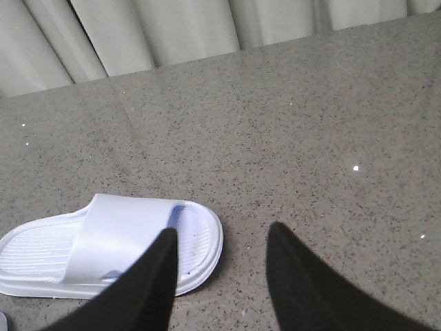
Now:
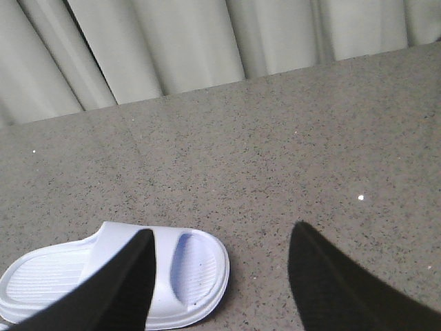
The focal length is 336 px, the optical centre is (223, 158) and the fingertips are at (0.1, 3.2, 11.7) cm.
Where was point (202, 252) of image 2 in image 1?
[195, 223]
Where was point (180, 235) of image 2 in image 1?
[173, 207]
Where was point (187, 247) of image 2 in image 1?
[180, 218]
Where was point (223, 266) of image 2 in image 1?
[217, 237]
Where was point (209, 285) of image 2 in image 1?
[202, 255]
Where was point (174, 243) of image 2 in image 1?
[167, 214]
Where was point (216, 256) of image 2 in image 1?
[209, 227]
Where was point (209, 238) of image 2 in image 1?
[203, 210]
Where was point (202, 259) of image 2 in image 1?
[196, 230]
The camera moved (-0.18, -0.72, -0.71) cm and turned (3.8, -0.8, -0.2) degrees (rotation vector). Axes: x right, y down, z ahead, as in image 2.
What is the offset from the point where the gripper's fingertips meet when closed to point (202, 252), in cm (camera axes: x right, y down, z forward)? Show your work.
In image 1: (195, 223)
Lens distortion: small
Without the rotation = (195, 223) rotated by (-3.8, 0.8, 0.2) degrees = (199, 246)
Shift in y = 246 - 252 = -6 px, too small to triangulate
Depth: about 33.0 cm
Right of the camera = (x - centre x) * depth / focal length = (202 - 223) * 33.0 / 336 = -2.1 cm
Down from the camera = (y - centre y) * depth / focal length = (252 - 158) * 33.0 / 336 = 9.2 cm
Offset = (right, down, depth) - fingertips = (-2.1, 9.2, 33.0) - (0.1, 3.2, 11.7) = (-2.2, 6.0, 21.3) cm
Between the fingers? no
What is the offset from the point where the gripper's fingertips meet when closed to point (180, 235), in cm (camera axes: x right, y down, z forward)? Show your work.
In image 1: (173, 207)
Lens distortion: small
Without the rotation = (173, 207) rotated by (-3.8, 0.8, 0.2) degrees = (177, 230)
Shift in y = 230 - 235 = -5 px, too small to triangulate
Depth: about 33.0 cm
Right of the camera = (x - centre x) * depth / focal length = (180 - 223) * 33.0 / 336 = -4.2 cm
Down from the camera = (y - centre y) * depth / focal length = (235 - 158) * 33.0 / 336 = 7.6 cm
Offset = (right, down, depth) - fingertips = (-4.2, 7.6, 33.0) - (0.1, 3.2, 11.7) = (-4.3, 4.4, 21.3) cm
Between the fingers? no
